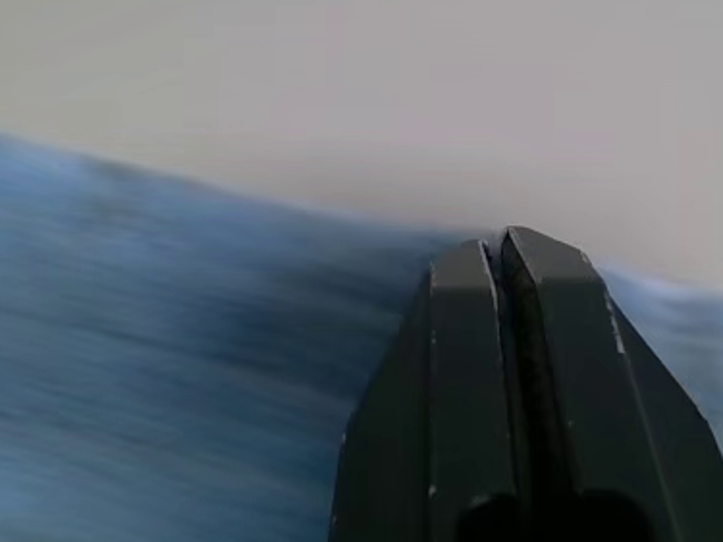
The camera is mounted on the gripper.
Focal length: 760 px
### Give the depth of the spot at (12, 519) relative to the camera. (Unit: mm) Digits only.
89

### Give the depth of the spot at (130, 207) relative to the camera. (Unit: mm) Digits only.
105

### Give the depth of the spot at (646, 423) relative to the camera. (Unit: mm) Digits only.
61

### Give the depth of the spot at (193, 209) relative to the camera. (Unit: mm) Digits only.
104

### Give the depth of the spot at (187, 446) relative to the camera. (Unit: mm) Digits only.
92

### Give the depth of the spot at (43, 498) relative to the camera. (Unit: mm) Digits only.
90

